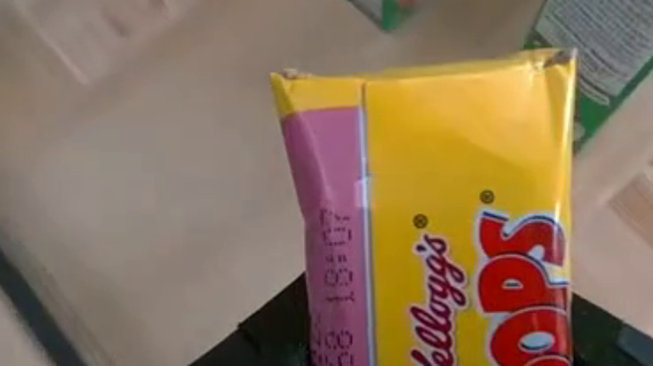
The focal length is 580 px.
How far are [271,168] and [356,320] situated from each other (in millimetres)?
198

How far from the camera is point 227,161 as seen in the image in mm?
268

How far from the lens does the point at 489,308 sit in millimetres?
68

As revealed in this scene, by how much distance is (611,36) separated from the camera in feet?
0.553

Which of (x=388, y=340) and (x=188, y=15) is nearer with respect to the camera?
(x=388, y=340)

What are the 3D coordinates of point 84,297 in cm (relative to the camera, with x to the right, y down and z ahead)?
(-10.6, 5.0, 25.7)

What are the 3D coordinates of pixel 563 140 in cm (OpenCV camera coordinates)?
(3.0, -0.5, 7.0)

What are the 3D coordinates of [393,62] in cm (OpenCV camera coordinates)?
(3.2, -5.6, 26.6)

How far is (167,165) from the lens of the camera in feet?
0.886

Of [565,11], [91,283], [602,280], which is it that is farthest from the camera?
[602,280]

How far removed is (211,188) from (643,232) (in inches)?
11.45

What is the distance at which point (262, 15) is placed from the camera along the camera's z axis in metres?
0.279

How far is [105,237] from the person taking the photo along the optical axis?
264 mm

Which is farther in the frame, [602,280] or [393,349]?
[602,280]

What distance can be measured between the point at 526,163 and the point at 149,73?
0.803 feet

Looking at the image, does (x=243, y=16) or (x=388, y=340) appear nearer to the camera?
(x=388, y=340)

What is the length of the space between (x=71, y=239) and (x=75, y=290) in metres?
0.023

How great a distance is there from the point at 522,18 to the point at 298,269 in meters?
0.159

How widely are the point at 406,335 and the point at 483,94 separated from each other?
3.1 centimetres

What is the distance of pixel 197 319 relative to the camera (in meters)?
0.249

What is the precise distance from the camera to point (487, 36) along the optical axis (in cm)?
26.8

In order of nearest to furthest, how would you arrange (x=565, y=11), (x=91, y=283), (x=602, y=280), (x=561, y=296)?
(x=561, y=296)
(x=565, y=11)
(x=91, y=283)
(x=602, y=280)

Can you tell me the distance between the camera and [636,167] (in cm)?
24.5
